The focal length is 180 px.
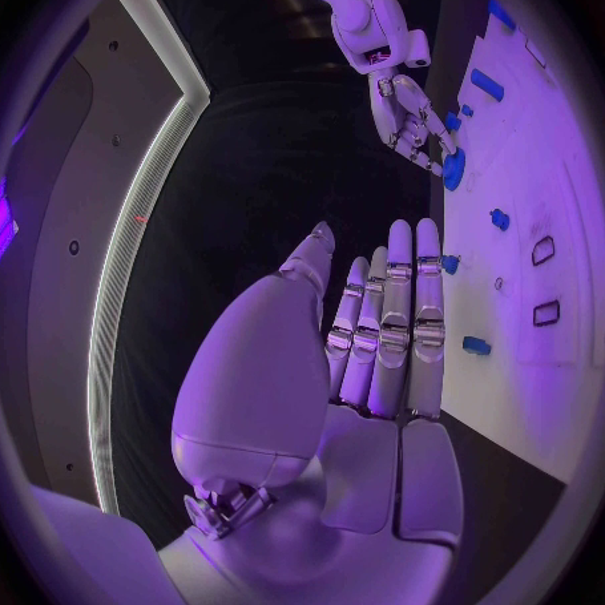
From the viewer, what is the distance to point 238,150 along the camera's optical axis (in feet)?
2.554

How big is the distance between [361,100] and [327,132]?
0.269 metres

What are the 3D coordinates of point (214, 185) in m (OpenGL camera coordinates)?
(-0.447, 0.474, -0.784)

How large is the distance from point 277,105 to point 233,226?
630mm

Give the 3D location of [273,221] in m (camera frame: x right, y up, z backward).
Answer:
(-0.115, 0.254, -0.676)

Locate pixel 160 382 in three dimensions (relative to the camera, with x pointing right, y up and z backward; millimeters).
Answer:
(-729, -333, -729)

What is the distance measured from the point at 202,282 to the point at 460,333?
84.6 cm

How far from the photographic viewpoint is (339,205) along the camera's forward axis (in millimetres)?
623

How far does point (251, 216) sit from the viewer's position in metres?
0.703

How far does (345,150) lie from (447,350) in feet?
2.363

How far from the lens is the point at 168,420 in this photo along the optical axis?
27.33 inches

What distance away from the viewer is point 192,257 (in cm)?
75.9

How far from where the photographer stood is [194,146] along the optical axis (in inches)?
35.39

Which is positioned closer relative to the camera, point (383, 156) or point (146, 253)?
point (383, 156)

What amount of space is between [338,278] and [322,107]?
0.727 meters

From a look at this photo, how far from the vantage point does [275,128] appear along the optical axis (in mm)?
741

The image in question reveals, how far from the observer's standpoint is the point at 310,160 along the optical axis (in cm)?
67.3

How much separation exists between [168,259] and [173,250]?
0.172ft

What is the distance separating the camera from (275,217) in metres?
0.675

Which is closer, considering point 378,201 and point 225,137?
point 378,201

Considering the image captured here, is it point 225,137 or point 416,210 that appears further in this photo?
point 225,137
